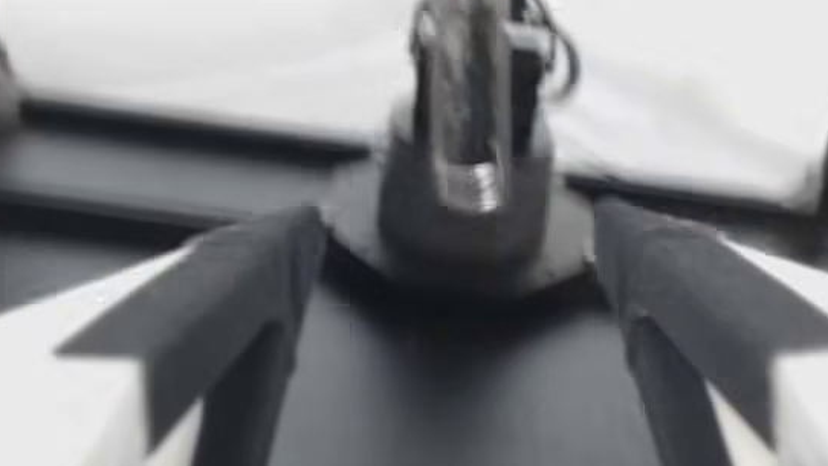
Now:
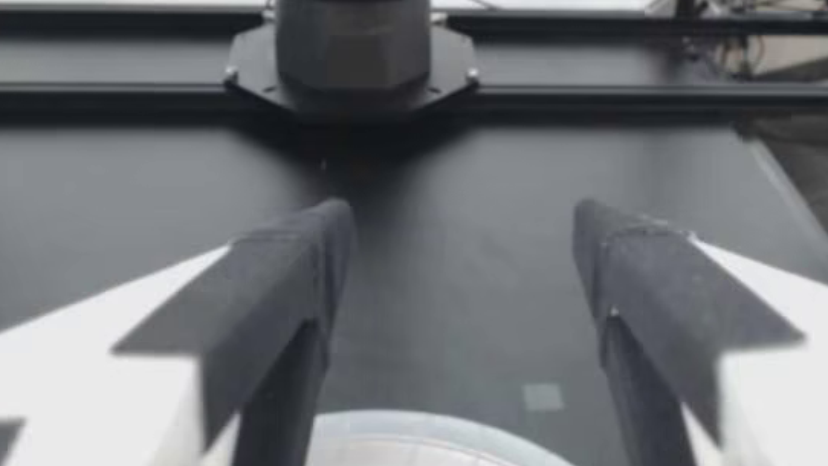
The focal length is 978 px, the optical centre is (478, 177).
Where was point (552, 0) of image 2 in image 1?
[681, 175]
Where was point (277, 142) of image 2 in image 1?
[365, 305]
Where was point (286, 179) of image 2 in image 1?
[368, 353]
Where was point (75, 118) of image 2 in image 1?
[155, 245]
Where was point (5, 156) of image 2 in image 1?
[73, 280]
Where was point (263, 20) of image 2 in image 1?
[370, 160]
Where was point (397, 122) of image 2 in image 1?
[501, 302]
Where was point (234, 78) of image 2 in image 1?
[331, 223]
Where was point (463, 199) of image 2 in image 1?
[565, 409]
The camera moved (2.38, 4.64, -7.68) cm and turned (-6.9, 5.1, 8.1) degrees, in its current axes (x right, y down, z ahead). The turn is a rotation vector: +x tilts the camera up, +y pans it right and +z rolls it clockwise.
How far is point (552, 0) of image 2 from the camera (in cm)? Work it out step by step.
Match in image 1: (681, 175)
Lens distortion: small
Corrected for the turn = (681, 175) rotated by (6.9, -5.1, -8.1) degrees = (583, 35)
Shift in y = 35 − 0 = 35 px
Pixels from centre = 35 − 177 = -142 px
Depth = (focal length × move down − pixels from centre × move ahead) / shift = (978 × 4.64 − (-142) × (-7.68)) / 35 = (4537.92 − 1090.56) / 35 = 3447.36 / 35 = 98.5 cm
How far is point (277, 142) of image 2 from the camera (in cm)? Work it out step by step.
Match in image 1: (365, 305)
Lens distortion: small
Corrected for the turn = (365, 305) rotated by (6.9, -5.1, -8.1) degrees = (288, 209)
Shift in y = 209 − 142 = 67 px
Pixels from centre = 209 − 177 = 32 px
Depth = (focal length × move down − pixels from centre × move ahead) / shift = (978 × 4.64 − 32 × (-7.68)) / 67 = (4537.92 − (-245.76)) / 67 = 4783.68 / 67 = 71.4 cm
